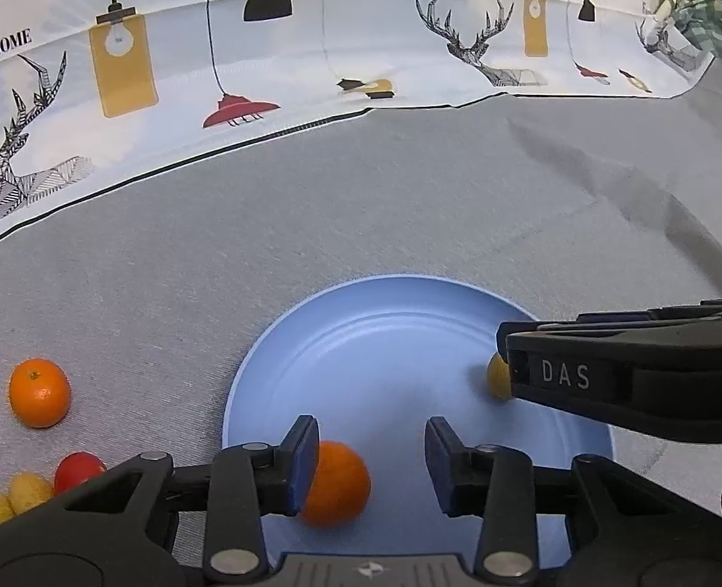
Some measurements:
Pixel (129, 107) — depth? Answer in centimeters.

41.4 cm

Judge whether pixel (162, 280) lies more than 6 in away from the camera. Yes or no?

yes

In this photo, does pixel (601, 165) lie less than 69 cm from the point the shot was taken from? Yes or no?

yes

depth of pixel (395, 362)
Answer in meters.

0.263 m

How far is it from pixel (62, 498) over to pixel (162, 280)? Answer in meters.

0.240 m

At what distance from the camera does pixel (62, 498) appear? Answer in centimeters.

6.7 cm

